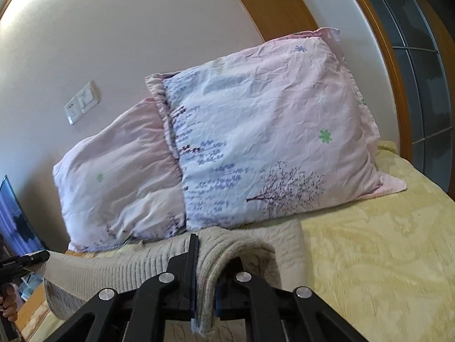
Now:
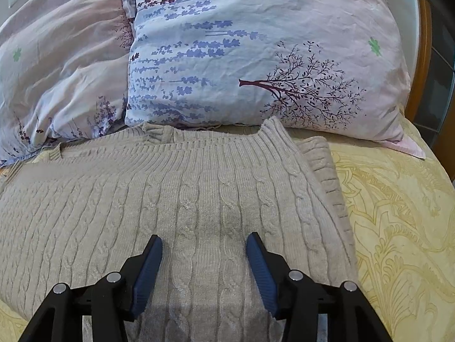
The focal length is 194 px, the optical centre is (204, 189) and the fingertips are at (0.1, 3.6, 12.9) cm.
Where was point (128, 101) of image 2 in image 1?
[186, 215]
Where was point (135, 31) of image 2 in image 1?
[181, 169]
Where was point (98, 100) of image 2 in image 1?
[167, 215]
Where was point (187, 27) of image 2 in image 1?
[211, 170]
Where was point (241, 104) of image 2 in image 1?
[250, 211]
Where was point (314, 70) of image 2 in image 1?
[285, 179]
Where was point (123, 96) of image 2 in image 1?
[183, 212]
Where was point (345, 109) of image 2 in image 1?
[313, 194]
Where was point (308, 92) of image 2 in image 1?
[285, 194]
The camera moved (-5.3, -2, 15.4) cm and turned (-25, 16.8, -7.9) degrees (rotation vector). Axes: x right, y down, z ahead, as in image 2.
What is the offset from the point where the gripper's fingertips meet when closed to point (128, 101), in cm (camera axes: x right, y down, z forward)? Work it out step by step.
Same point in image 1: (186, 215)
Lens distortion: too large to triangulate
Depth by eye ≈ 22.0 cm
Right of the camera ≈ -9.9 cm
Down from the camera ≈ -11.4 cm
Offset = (right, down, depth) - fingertips = (-9.9, -11.4, 22.0) - (0.1, 3.6, 12.9) = (-10.0, -15.0, 9.1) cm
Between the fingers? no
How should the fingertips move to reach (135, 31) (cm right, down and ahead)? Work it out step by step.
Same point in image 1: (181, 169)
Lens distortion: too large to triangulate
Depth by eye ≈ 17.6 cm
Right of the camera ≈ -9.0 cm
Down from the camera ≈ -20.5 cm
Offset = (right, down, depth) - fingertips = (-9.0, -20.5, 17.6) - (0.1, 3.6, 12.9) = (-9.1, -24.1, 4.7) cm
Between the fingers? no
